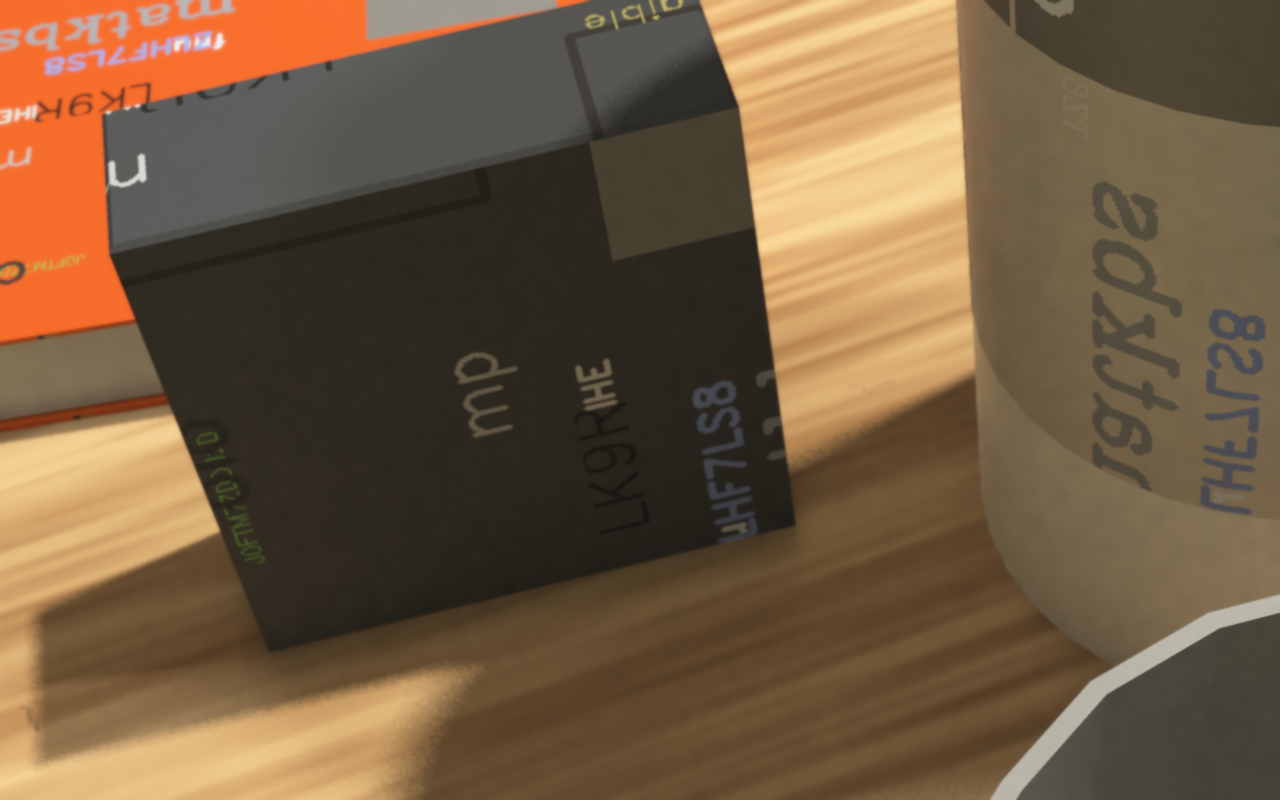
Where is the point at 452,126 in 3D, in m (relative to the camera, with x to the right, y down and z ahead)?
(-0.024, -0.035, 0.306)

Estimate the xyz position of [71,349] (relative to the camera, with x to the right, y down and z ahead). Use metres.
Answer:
(-0.094, -0.008, 0.391)

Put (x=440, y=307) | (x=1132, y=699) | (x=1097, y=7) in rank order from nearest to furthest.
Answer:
(x=1132, y=699) < (x=1097, y=7) < (x=440, y=307)

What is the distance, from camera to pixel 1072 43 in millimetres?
262

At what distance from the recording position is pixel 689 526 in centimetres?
35.6

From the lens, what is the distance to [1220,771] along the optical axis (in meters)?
0.246

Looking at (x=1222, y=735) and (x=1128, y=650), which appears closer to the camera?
(x=1222, y=735)

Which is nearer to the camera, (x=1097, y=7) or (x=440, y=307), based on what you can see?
(x=1097, y=7)

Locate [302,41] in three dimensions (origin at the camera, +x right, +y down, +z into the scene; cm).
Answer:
(-6.1, -6.5, 43.1)

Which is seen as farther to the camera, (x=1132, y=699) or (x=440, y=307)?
(x=440, y=307)

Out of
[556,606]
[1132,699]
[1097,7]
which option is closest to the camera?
[1132,699]

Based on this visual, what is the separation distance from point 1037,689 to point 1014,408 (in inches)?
1.67

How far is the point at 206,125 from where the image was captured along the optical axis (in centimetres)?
31.3

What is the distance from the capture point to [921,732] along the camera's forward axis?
0.332 metres

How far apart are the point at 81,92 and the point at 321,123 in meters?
0.135

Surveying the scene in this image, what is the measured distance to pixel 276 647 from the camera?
35.6 centimetres

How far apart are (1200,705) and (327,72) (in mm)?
148

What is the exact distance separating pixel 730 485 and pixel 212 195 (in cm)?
9.2

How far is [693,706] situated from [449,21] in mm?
150

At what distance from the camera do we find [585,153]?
0.992 feet

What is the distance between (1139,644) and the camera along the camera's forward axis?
328mm

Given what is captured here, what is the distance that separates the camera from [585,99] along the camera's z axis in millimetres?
306

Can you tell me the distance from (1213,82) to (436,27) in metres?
0.204
